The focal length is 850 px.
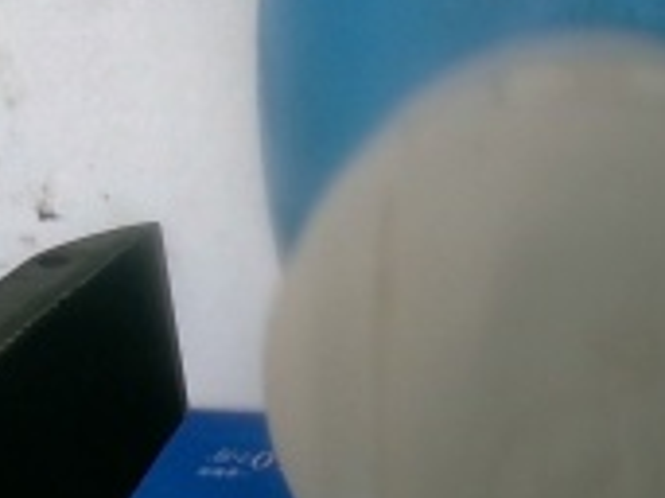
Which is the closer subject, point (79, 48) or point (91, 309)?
point (91, 309)

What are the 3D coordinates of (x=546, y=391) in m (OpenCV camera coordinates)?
(0.020, 0.013, 0.077)

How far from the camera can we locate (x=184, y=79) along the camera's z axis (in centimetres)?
28.5

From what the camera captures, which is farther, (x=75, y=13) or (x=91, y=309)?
(x=75, y=13)

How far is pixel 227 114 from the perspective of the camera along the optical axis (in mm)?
286

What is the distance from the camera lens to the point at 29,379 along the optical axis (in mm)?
80

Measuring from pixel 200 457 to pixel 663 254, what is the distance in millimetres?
253

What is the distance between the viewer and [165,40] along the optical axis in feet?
0.925

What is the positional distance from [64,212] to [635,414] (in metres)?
0.271

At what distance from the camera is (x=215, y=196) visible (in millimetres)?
299

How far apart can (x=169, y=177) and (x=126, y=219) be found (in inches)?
0.94

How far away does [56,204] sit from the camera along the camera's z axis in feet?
1.042

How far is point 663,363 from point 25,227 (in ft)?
0.936

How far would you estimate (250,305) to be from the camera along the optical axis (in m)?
0.313

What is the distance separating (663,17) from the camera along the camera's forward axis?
0.080 m

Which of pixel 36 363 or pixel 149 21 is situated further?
pixel 149 21

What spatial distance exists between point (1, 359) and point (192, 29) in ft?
0.713

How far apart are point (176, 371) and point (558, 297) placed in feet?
0.158

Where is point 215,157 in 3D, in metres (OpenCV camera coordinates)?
(-0.037, -0.031, 0.293)

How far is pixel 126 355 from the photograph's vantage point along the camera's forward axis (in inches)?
3.68

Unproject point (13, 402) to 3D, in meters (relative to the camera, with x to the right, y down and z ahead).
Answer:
(-0.026, 0.013, 0.077)
